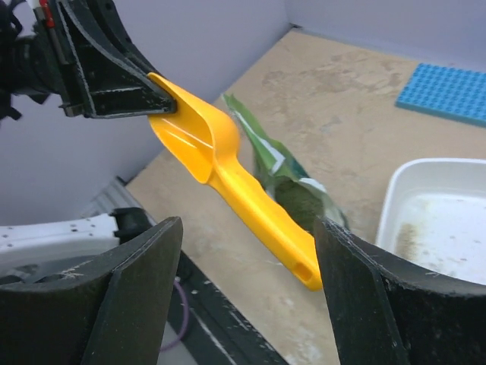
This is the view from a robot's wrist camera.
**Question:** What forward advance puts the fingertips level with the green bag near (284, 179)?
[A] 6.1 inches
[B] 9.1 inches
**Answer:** A

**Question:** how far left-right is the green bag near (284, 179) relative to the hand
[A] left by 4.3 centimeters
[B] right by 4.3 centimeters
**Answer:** B

